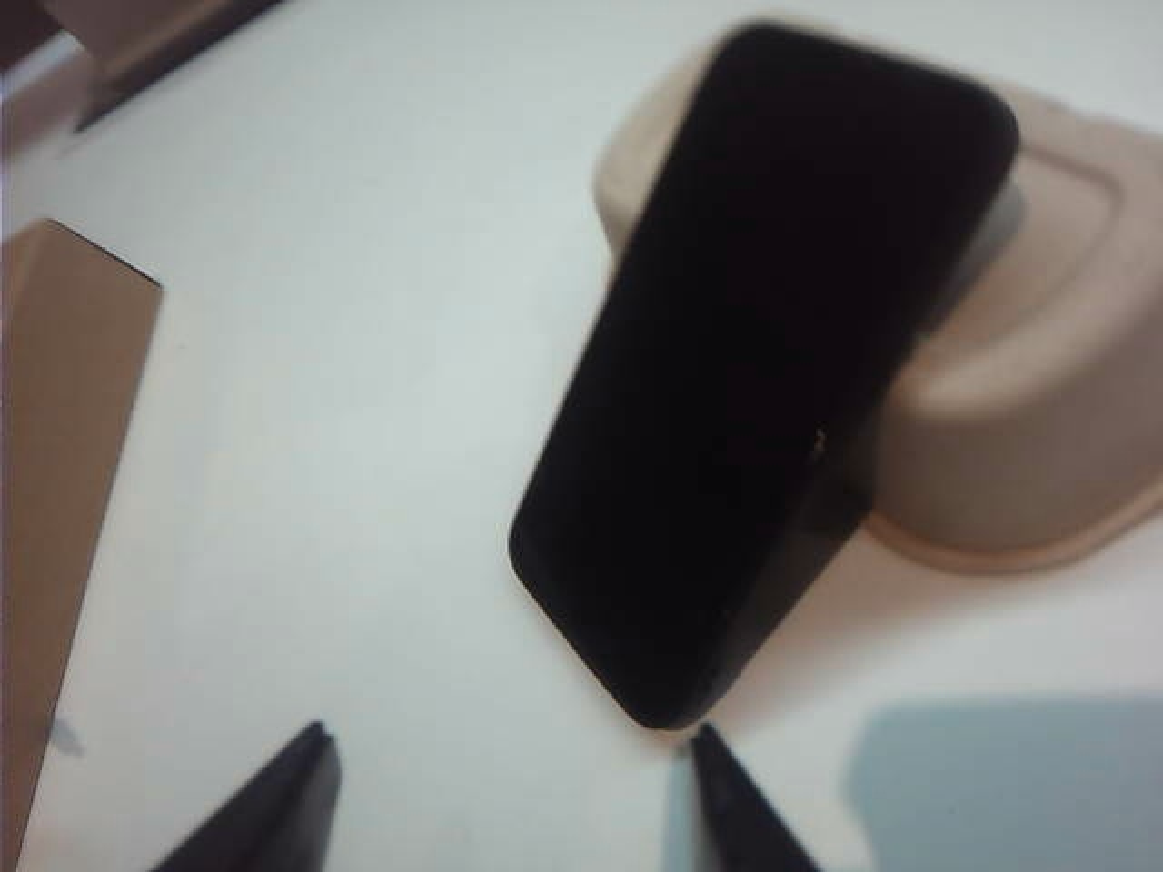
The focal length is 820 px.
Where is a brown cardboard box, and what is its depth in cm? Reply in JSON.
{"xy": [79, 307], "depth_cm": 40.3}
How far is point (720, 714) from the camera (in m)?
0.209
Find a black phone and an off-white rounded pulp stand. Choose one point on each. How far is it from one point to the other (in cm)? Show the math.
Black phone: at (833, 171), depth: about 16.5 cm
Off-white rounded pulp stand: at (1020, 427), depth: about 16.4 cm
Difference in the image plane: about 6.3 cm
Depth difference = 16.5 - 16.4 = 0.1 cm
Distance = sqrt(difference in the image plane^2 + depth difference^2) = sqrt(6.3^2 + 0.1^2) = 6.3 cm
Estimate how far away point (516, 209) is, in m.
0.336
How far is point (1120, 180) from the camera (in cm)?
16.2
